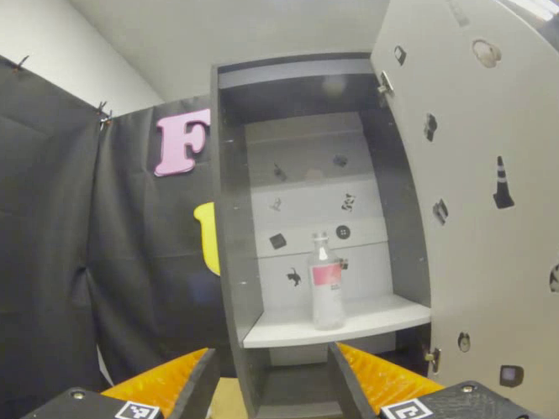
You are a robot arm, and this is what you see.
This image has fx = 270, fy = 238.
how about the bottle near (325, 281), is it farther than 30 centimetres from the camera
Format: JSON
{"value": true}
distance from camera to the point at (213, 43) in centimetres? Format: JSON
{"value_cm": 205.8}
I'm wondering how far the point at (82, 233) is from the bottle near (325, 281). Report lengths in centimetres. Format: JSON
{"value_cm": 109.7}
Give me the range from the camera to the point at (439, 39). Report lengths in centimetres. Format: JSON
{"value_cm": 25.5}
